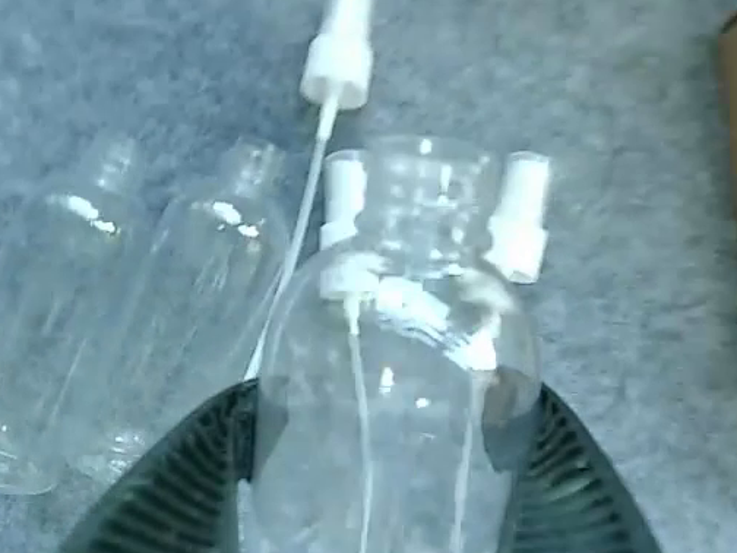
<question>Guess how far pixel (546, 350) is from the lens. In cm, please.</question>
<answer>22.6</answer>
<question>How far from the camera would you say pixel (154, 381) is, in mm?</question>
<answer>224</answer>
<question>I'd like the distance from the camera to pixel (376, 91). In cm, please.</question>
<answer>23.8</answer>
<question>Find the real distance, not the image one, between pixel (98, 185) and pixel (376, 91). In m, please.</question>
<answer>0.104</answer>
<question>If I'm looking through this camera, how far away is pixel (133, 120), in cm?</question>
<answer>23.7</answer>
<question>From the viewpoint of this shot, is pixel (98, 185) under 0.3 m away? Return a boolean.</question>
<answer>true</answer>
